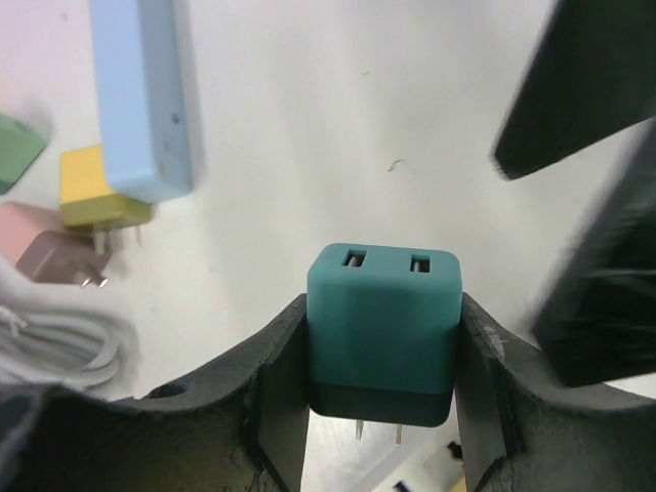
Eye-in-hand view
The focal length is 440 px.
Moving the teal plug at <384, 291> toward the yellow plug at <97, 209>: up or down, as seen in the picture? up
To bring the teal plug at <384, 291> to the yellow plug at <97, 209>, is the motion to the right or to the left in the image? left
Would a robot that picked up the yellow plug at <97, 209> and carried it to the teal plug at <384, 291> need to move it farther from the camera or closer to the camera? closer
